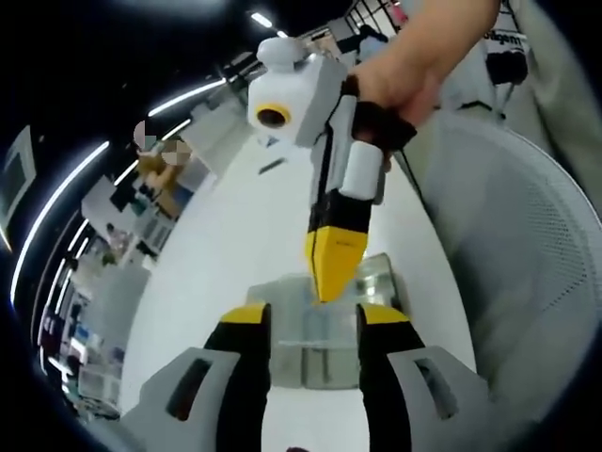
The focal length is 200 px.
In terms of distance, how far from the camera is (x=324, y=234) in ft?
0.38

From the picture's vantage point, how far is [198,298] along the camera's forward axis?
1.454 ft

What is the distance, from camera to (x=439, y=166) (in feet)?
0.83

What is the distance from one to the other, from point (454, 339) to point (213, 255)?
60.3cm

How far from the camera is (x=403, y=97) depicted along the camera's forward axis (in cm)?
12.2

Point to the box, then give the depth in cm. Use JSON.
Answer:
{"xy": [324, 347], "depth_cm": 23.1}

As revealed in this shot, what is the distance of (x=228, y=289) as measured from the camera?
1.345ft

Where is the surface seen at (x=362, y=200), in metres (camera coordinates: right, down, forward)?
(0.030, -0.011, 0.112)

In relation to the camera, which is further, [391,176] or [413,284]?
[391,176]

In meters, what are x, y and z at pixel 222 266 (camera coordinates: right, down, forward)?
(-0.229, 0.124, 0.477)

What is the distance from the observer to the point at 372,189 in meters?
0.11

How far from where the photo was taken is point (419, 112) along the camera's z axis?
0.13m

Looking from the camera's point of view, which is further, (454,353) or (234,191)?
(234,191)

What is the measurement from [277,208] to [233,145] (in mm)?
1047

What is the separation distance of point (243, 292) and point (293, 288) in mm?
152

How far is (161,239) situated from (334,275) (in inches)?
120.24

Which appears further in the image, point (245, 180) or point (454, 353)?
point (245, 180)

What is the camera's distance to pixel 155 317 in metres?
0.50
